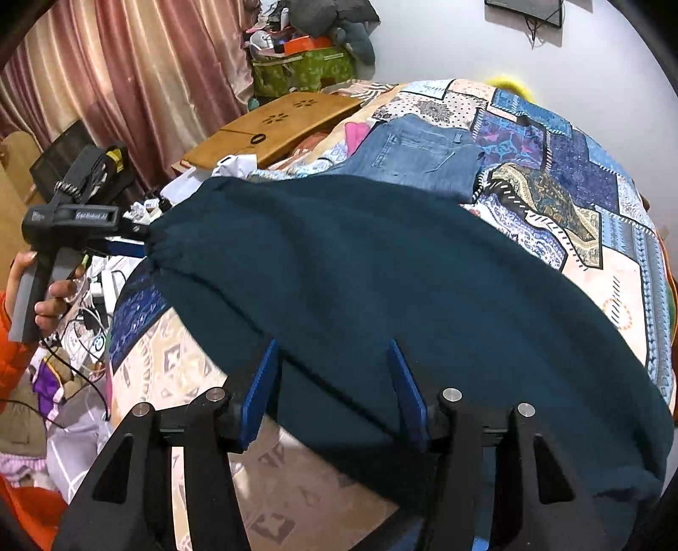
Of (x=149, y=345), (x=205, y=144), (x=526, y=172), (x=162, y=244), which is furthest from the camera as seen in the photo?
(x=205, y=144)

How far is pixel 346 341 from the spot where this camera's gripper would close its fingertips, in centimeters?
0.9

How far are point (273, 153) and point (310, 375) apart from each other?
0.561 m

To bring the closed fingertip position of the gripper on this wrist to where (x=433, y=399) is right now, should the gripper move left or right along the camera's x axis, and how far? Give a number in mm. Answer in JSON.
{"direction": "right", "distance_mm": 30}

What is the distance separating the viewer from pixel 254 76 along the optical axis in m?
1.320

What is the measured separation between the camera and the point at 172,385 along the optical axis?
13.5 cm

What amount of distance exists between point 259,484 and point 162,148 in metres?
1.643

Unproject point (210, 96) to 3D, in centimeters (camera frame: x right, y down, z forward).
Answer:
(-73.3, -111.4, 116.6)

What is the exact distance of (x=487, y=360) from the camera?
0.119m

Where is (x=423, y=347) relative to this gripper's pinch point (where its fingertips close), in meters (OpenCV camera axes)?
(0.047, -0.002, 0.000)

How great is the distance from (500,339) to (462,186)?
0.690 feet

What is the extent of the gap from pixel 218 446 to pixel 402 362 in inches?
2.68

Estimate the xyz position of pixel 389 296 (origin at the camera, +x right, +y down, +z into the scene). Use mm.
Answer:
(34, 9, 154)

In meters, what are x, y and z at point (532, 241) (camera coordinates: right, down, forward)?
(0.245, -0.049, 0.250)

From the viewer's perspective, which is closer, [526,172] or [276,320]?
[276,320]

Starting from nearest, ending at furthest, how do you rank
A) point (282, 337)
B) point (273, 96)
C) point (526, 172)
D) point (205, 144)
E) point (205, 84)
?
point (282, 337)
point (526, 172)
point (205, 144)
point (205, 84)
point (273, 96)

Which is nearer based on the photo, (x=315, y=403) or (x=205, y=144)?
(x=315, y=403)

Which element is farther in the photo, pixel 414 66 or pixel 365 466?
pixel 414 66

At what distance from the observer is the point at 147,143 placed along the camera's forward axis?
42.33 inches

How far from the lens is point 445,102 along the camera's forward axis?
526mm

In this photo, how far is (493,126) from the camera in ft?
1.530

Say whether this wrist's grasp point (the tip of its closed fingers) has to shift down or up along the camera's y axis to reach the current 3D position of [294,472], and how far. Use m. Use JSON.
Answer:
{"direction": "down", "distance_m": 0.053}

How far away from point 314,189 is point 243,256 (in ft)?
0.421

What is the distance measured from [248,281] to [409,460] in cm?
14.2

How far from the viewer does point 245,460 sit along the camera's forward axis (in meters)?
0.102

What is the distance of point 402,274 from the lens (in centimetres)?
16.6

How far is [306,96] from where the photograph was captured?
0.760 metres
